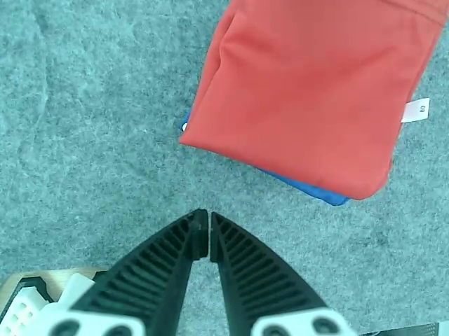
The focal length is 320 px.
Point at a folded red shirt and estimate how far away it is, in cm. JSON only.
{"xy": [316, 92], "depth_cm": 21.5}
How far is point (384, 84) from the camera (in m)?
0.217
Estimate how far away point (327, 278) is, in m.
0.310
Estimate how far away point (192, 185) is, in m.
0.266
